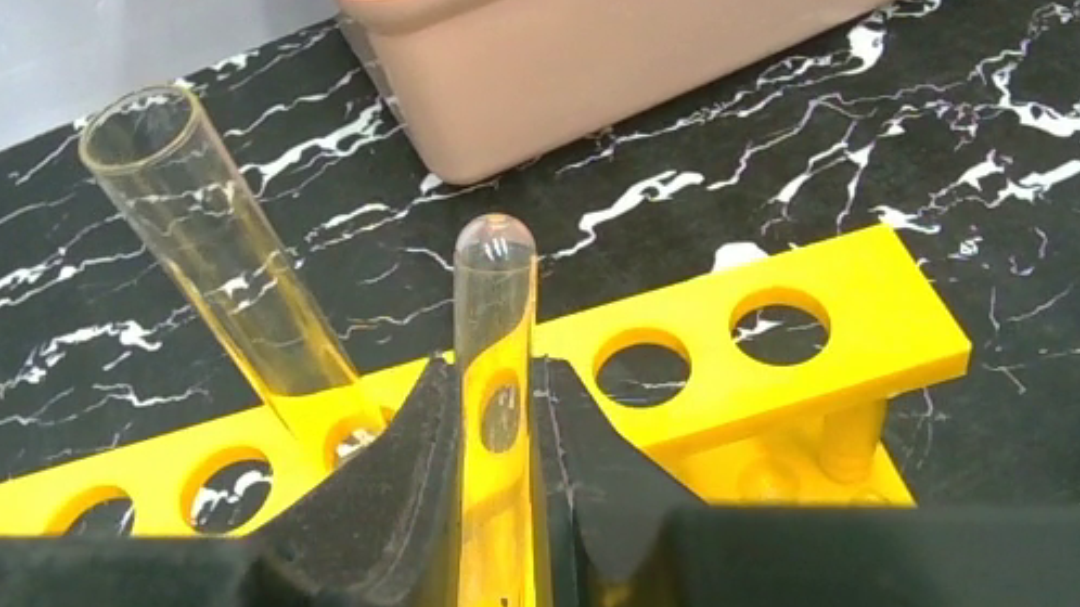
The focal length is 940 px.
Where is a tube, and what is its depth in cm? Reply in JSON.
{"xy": [150, 150], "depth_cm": 13.7}
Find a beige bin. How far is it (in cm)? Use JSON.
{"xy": [554, 1], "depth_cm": 32.4}
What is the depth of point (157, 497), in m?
0.208
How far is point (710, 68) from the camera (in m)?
0.386
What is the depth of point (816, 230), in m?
0.341
